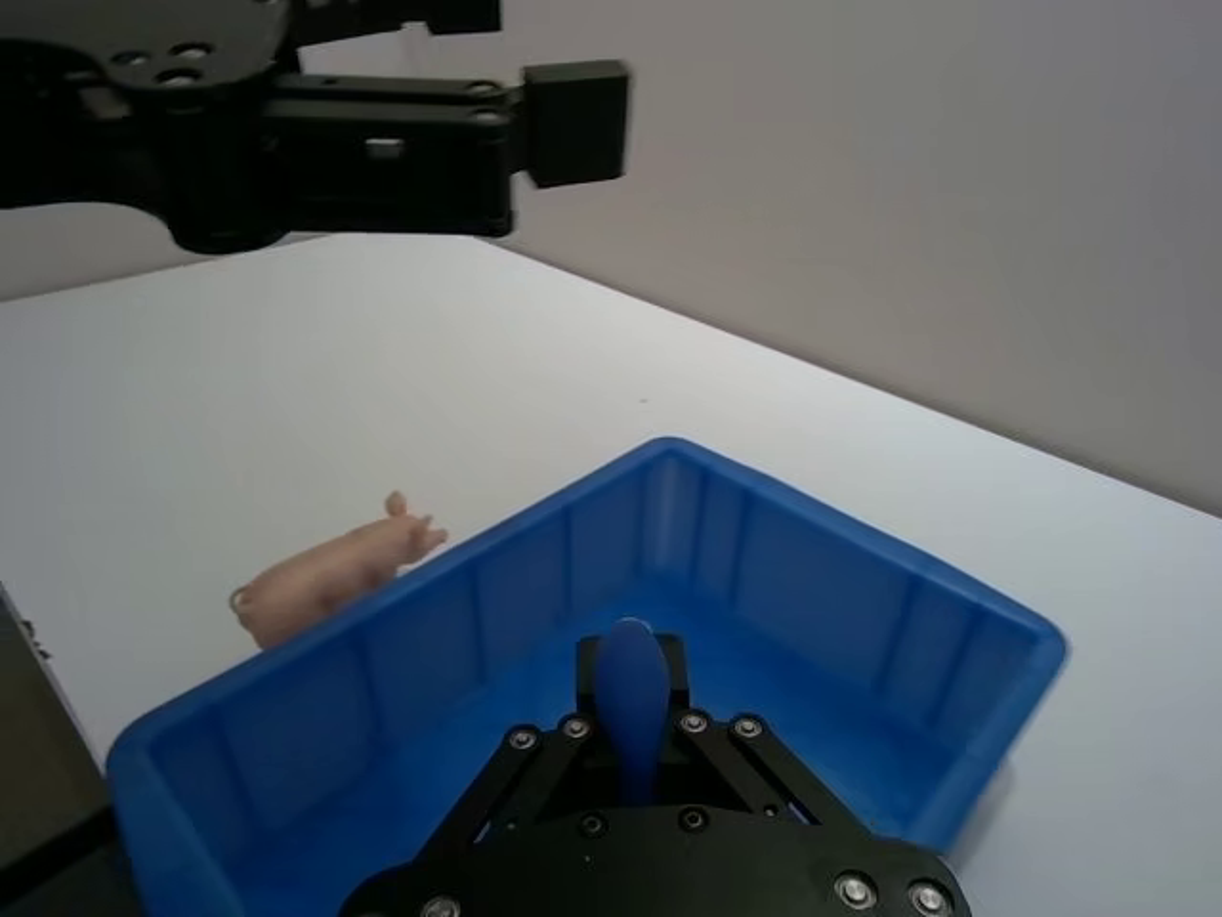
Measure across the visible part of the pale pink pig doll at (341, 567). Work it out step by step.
Actual span ≈ 8.4 cm
Opposite edges: (244, 627), (426, 516)
Span in pixels = sqrt((426 - 244)^2 + (627 - 516)^2) = 213 px
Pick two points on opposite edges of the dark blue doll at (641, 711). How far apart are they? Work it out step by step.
Actual span ≈ 1.4 cm
Opposite edges: (596, 711), (669, 711)
Span in pixels = 669 - 596 = 73 px
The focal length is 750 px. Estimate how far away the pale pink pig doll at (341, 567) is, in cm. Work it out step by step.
Depth = focal length * actual span / span in pixels = 750 * 8.4 / 213 = 29.6 cm
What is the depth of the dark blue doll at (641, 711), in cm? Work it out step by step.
Depth = focal length * actual span / span in pixels = 750 * 1.4 / 73 = 14.4 cm
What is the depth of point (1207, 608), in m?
0.36
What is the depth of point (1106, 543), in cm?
39.9
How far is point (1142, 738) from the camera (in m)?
0.30
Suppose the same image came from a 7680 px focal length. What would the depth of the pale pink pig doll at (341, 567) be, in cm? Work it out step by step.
Depth = focal length * actual span / span in pixels = 7680 * 8.4 / 213 = 302.9 cm
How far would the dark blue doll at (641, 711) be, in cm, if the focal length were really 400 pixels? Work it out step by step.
Depth = focal length * actual span / span in pixels = 400 * 1.4 / 73 = 7.7 cm
